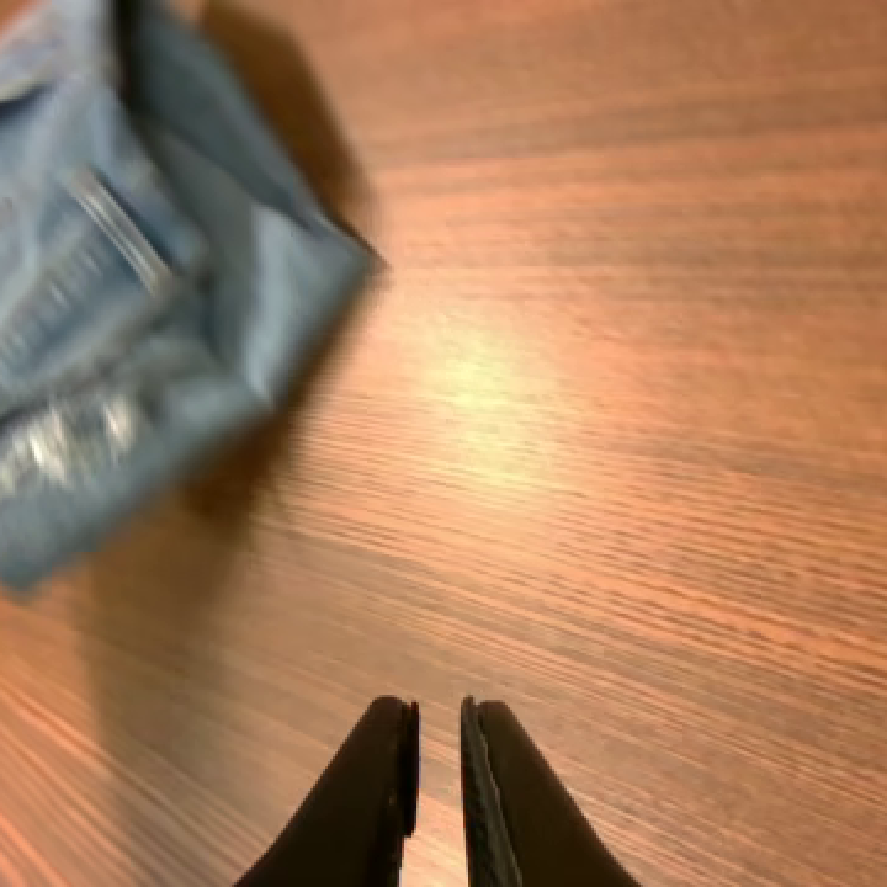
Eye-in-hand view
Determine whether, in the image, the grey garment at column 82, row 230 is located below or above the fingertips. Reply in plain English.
The grey garment at column 82, row 230 appears above the fingertips in the image.
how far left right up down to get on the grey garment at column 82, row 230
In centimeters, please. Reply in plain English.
For a straight-on approach to the grey garment at column 82, row 230, shift the end effector 14.3 cm to the left and 1.6 cm up.
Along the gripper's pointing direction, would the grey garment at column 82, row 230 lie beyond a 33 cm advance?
No.
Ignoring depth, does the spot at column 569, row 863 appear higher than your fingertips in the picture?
No.
